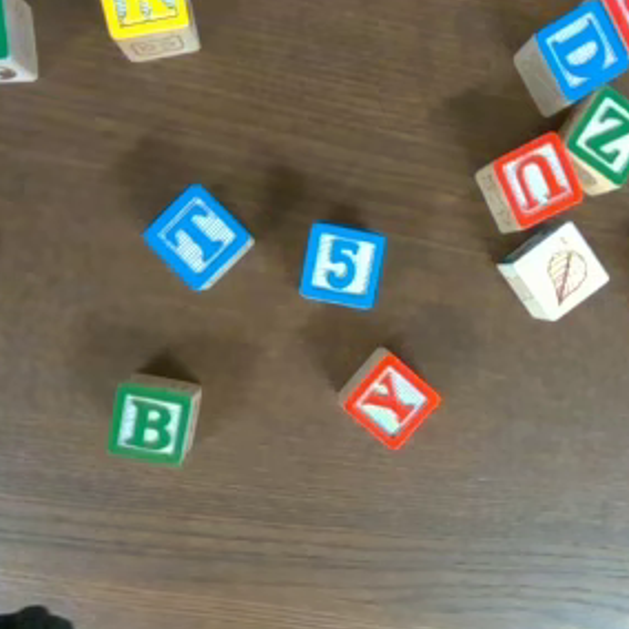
(1) Tell me how wide the red-faced cube seen at (390, 399) is.
1: 0.6 inches
2: 0.9 inches
3: 1.3 inches
4: 0.4 inches
Solution: 3
